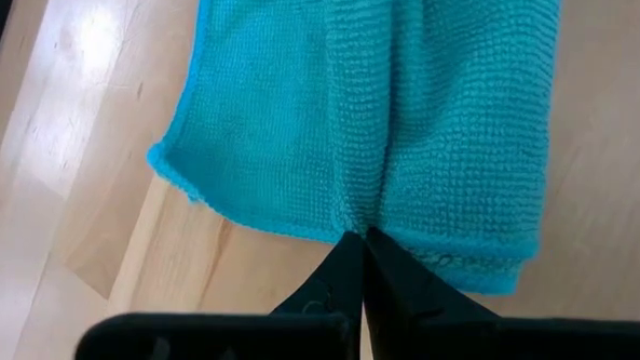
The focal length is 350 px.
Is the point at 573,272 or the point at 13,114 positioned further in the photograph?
the point at 13,114

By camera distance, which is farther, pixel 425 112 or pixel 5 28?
pixel 5 28

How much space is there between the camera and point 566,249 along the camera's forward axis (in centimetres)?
9.4

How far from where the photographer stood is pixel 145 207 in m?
0.155

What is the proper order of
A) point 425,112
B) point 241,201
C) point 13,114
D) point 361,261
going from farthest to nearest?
point 13,114
point 241,201
point 425,112
point 361,261

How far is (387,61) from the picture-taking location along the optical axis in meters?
0.108

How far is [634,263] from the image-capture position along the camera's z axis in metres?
0.088

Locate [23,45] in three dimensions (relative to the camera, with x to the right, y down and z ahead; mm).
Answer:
(-167, -75, 201)

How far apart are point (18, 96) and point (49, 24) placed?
4.4cm

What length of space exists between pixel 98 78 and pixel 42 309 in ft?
0.389

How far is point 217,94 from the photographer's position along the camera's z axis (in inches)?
5.54

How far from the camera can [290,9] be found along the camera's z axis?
131mm

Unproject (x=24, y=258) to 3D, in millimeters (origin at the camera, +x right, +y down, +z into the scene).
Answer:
(-155, 41, 184)

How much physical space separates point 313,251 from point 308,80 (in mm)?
60

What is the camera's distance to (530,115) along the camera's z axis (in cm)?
9.3

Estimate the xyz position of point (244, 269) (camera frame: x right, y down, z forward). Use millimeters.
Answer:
(-29, 34, 133)

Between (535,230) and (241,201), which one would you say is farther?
(241,201)

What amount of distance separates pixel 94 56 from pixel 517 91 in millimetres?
190

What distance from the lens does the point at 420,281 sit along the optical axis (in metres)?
0.071

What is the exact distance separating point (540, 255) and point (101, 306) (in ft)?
0.584

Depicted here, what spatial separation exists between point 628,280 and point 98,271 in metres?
0.199

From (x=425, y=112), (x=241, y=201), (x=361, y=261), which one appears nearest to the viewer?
(x=361, y=261)

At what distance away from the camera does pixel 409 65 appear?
10.8 cm
